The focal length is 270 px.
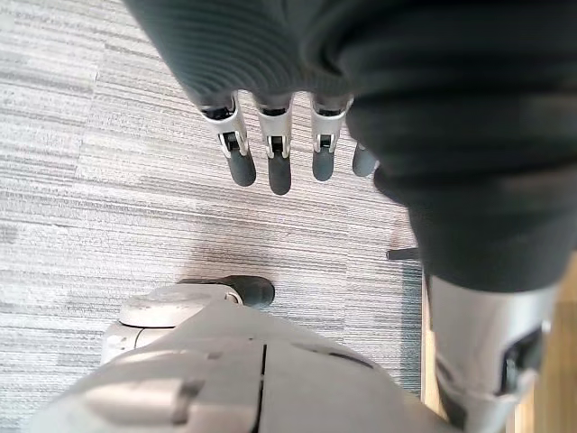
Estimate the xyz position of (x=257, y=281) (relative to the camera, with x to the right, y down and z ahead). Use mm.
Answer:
(-73, 109, 512)

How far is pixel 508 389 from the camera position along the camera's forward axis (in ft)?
0.20

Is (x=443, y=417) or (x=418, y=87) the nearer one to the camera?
(x=418, y=87)

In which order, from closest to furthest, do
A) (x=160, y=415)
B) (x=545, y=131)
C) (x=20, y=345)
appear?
(x=545, y=131) < (x=160, y=415) < (x=20, y=345)

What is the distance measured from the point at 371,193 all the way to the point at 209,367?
58.5 centimetres

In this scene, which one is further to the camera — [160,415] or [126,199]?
[126,199]

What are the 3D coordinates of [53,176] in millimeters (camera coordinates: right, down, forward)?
(-413, -81, 463)

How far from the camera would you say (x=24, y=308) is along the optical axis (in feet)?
1.42

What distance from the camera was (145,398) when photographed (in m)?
0.07

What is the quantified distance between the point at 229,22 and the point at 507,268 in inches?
3.05

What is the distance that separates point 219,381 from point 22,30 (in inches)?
28.43

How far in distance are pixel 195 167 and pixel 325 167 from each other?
0.42m

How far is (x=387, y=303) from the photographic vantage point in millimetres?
600

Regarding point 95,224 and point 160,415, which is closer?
point 160,415

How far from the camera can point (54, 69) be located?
1.571 ft

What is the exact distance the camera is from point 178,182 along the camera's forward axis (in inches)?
20.24

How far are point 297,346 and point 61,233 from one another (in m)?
0.53

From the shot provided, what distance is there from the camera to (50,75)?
1.562 feet

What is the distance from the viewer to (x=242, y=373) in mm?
84

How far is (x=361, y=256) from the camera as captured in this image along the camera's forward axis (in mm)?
598

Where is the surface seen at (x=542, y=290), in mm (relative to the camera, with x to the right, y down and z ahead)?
(48, 13, 53)

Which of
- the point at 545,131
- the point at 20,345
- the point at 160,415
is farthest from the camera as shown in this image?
the point at 20,345

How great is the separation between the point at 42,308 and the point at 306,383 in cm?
55.5
